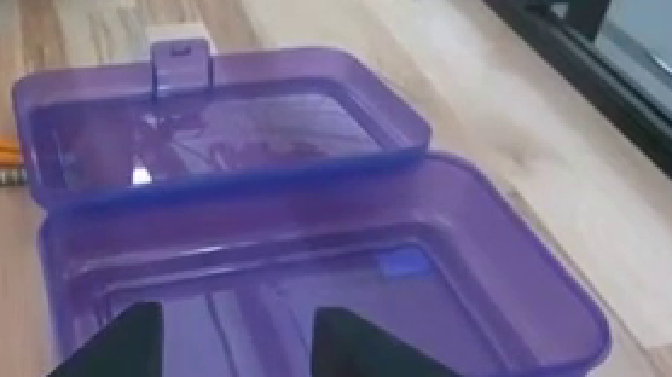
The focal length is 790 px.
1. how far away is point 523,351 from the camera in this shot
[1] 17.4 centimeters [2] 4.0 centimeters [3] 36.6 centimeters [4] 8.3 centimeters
3
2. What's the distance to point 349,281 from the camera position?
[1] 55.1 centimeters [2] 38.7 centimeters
2
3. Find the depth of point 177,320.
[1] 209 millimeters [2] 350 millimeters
2
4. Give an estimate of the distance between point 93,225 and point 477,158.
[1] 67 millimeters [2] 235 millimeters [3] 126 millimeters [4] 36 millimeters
2
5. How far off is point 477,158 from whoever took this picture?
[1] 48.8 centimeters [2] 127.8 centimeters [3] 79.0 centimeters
1
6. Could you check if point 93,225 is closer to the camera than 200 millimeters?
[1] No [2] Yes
1
